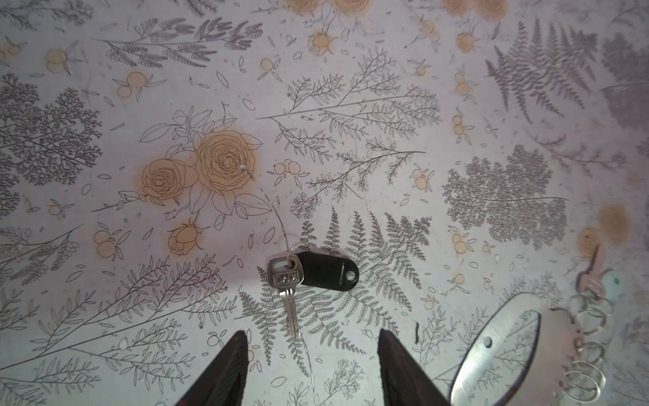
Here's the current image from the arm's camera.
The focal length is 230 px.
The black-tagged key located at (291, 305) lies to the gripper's left.
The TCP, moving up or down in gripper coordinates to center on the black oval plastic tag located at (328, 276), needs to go 2.1 cm down.
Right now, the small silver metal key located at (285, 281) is 6.7 cm from the gripper tips.
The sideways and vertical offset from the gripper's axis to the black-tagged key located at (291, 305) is 1.4 cm left and 3.6 cm down.
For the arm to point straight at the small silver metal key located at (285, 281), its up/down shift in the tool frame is 2.3 cm down.
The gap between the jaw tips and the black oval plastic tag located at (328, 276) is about 6.7 cm.
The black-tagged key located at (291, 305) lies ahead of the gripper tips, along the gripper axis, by 5.3 cm.
